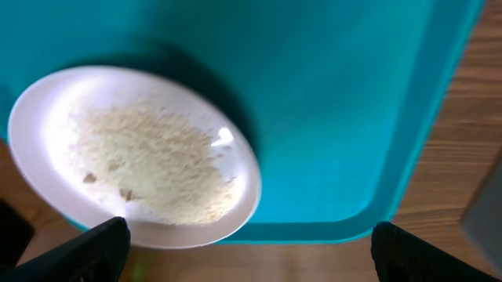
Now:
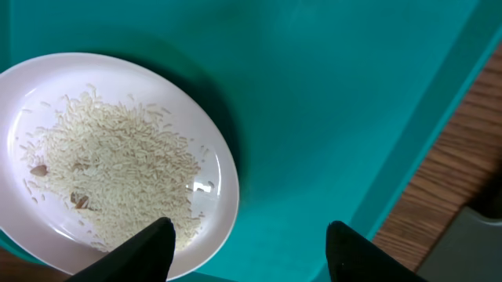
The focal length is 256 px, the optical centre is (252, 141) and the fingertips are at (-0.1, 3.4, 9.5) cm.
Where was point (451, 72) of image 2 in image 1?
out of view
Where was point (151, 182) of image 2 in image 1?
[173, 164]
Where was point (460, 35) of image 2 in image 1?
out of view
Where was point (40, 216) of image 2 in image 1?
[110, 211]
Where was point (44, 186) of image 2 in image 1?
[99, 189]
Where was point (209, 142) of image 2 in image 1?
[207, 112]
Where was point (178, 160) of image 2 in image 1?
[187, 137]
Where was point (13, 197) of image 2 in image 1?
[83, 201]
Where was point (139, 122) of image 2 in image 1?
[137, 115]
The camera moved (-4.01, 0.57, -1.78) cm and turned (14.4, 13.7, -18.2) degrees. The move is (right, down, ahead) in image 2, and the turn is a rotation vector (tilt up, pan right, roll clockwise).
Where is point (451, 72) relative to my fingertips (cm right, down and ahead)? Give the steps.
In image 1: out of view, so can't triangulate
Estimated depth ≈ 16.7 cm
Right of the camera ≈ 13.2 cm
Down from the camera ≈ -4.6 cm
Offset = (right, down, depth) - fingertips = (13.2, -4.6, 16.7) - (-0.1, 3.4, 9.5) = (13.3, -8.0, 7.2) cm
Between the fingers? no
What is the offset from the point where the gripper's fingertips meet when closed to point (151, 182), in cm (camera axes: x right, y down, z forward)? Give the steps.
In image 1: (173, 164)
Lens distortion: small
With the camera's turn undone = (173, 164) rotated by (-14.4, -13.7, 18.2) degrees = (79, 196)
Parallax in x = 79 - 151 = -72 px
Pixels from centre = 79 - 252 = -173 px
Depth = (focal length * move right - pixels from centre * move ahead) / parallax = (256 * (-4.01) - (-173) * (-1.78)) / (-72) = (-1026.56 - 307.94) / (-72) = -1334.5 / (-72) = 18.5 cm
Right of the camera = (x - centre x) * depth / focal length = (151 - 252) * 18.5 / 256 = -7.3 cm
Down from the camera = (y - centre y) * depth / focal length = (182 - 141) * 18.5 / 256 = 3.0 cm
Offset = (right, down, depth) - fingertips = (-7.3, 3.0, 18.5) - (-0.1, 3.4, 9.5) = (-7.2, -0.4, 9.0) cm
Between the fingers? no
